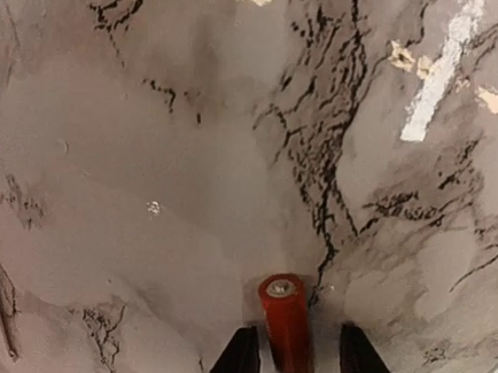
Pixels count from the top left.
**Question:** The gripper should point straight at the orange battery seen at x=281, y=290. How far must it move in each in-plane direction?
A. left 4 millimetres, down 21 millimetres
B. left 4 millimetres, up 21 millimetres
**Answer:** B

